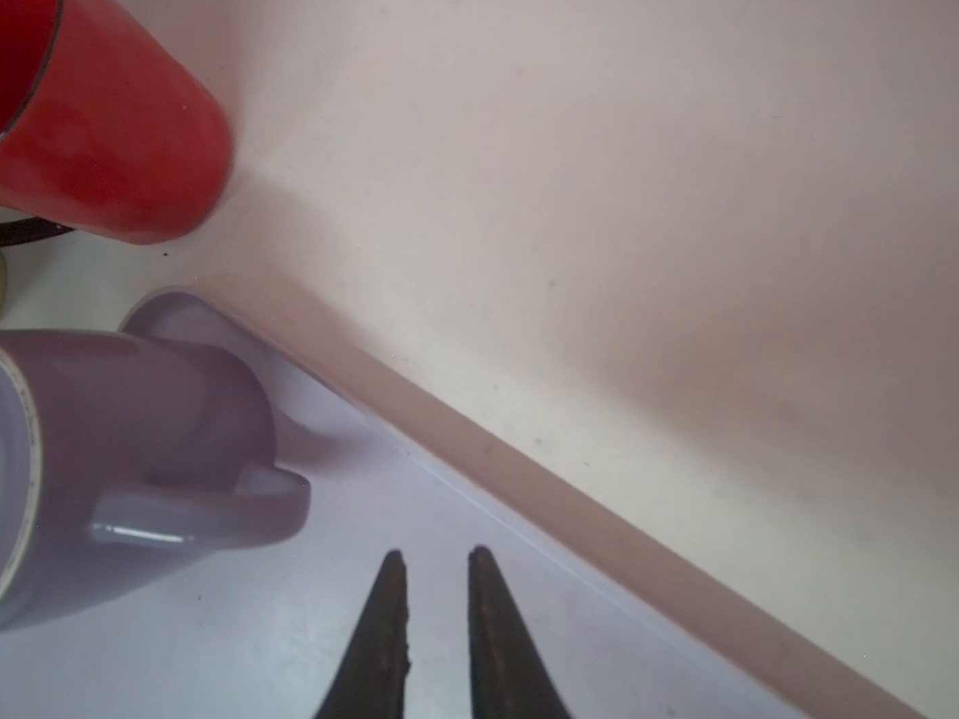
- Hit the handle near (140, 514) from its right side, as seen in the image: would it move toward the picture's middle?
= no
- A horizontal line sweeps down the photo from the top edge. Which of the handle or the red mug does it touch first?
= the red mug
- If the camera panned left, would the handle's distance from the centre of the view grow?
= no
- To come at the red mug from its side facing away from the gripper, should you approach it from its right or left, in the camera's view?
= left
- Could a small leftward step, from the camera's view, help line the gripper up with the red mug?
= yes
